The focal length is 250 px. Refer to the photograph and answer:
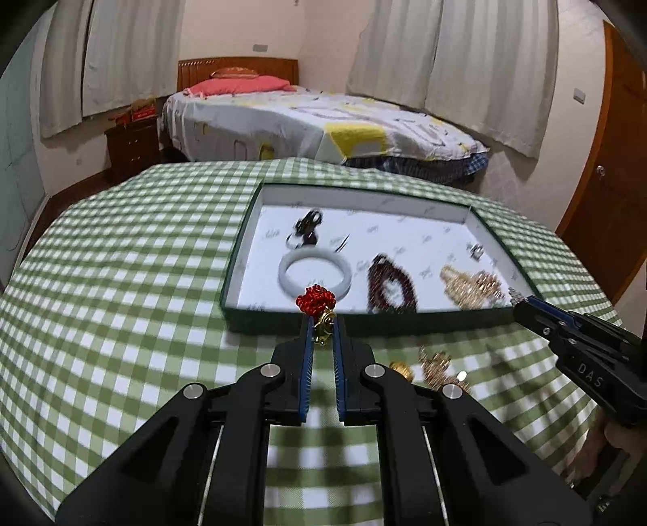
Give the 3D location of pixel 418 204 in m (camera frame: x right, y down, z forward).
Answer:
(0.141, -0.084, 0.346)

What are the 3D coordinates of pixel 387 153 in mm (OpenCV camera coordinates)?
(185, -309, 656)

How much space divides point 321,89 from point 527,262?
2618mm

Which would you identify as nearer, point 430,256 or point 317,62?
point 430,256

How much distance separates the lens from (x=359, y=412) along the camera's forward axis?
2.43 inches

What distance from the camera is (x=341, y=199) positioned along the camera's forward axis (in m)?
0.336

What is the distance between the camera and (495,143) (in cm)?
124.6

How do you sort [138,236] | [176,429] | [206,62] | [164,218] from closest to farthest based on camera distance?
[176,429] < [138,236] < [164,218] < [206,62]

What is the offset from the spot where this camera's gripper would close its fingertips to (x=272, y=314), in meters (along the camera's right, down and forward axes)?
(-0.035, 0.002, 0.033)

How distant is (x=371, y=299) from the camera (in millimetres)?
214

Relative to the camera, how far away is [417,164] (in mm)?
816

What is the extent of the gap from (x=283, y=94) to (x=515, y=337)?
189.7 centimetres

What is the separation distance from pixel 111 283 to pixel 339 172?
44.6 centimetres

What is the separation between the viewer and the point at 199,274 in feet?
0.732

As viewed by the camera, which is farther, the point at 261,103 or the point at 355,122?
the point at 261,103

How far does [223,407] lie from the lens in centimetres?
6.2

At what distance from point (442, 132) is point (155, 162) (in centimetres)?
209.9

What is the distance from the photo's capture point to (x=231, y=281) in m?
0.188

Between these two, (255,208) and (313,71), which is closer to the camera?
(255,208)

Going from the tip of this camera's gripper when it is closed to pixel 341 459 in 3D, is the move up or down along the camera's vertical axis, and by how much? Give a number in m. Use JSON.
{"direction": "down", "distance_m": 0.089}

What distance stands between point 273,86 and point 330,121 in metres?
1.679

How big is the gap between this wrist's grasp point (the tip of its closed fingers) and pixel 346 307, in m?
0.085

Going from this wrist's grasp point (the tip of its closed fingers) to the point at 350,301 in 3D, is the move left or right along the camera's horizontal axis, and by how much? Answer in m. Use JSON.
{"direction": "right", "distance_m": 0.024}

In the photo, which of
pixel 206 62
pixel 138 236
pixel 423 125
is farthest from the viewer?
pixel 206 62

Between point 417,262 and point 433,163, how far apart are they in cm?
81.0

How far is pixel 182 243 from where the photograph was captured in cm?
25.3

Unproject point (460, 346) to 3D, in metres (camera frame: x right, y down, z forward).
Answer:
(0.123, 0.078, 0.191)
